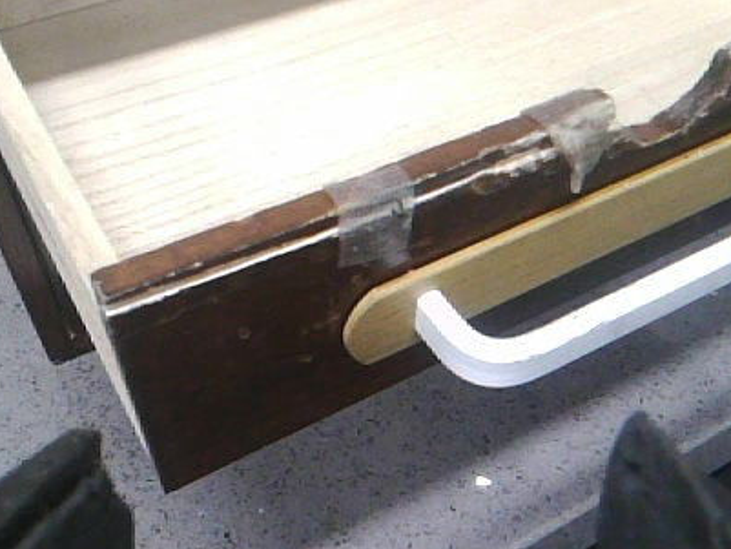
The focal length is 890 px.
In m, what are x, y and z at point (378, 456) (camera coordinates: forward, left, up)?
(0.368, -0.005, -0.075)

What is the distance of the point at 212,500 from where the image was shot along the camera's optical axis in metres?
0.36

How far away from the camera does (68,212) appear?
0.22 meters

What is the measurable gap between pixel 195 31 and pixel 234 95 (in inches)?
1.85

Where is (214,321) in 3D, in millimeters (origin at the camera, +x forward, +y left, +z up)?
(206, 35, -11)

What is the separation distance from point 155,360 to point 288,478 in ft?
0.56

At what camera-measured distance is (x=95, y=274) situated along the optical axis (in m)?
0.19

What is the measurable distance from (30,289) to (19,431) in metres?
0.06

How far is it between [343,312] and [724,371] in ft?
0.77

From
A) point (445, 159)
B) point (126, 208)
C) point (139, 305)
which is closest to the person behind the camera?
point (139, 305)

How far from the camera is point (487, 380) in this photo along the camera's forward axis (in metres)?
0.23

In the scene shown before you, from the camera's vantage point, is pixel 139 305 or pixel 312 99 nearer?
pixel 139 305

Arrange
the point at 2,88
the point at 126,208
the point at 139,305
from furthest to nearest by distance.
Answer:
the point at 126,208 > the point at 2,88 > the point at 139,305

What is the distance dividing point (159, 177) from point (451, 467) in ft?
0.53

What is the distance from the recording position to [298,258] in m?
0.20

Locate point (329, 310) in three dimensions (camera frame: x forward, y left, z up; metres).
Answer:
(0.223, 0.009, -0.009)

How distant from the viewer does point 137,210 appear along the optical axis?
307mm

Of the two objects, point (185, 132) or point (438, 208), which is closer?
point (438, 208)

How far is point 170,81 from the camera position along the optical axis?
356 millimetres

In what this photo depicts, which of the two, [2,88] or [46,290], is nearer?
[2,88]

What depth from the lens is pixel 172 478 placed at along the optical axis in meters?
0.24

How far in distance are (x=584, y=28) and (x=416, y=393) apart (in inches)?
6.67

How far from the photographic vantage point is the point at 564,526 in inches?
13.68
